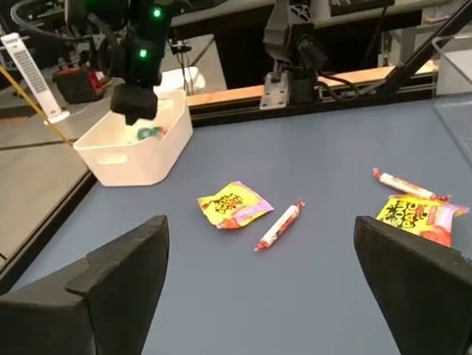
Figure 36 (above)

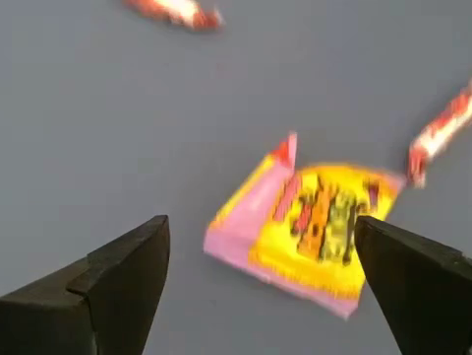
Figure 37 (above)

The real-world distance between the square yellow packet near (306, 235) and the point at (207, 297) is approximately five centimetres.
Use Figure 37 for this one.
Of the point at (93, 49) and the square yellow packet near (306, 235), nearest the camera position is the square yellow packet near (306, 235).
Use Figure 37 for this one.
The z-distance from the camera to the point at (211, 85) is eighteen centimetres.
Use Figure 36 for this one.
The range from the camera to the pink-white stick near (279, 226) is thirty-six centimetres.
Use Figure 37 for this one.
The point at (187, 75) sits eighteen centimetres from the camera.
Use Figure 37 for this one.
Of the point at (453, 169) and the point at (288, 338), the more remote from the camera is the point at (453, 169).
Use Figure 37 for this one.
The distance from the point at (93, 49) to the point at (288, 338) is eighteen centimetres.
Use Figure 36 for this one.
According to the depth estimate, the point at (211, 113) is sixty-four centimetres from the camera.
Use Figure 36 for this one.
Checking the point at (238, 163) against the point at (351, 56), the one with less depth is the point at (238, 163).
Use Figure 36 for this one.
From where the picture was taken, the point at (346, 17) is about eighty-three centimetres away.
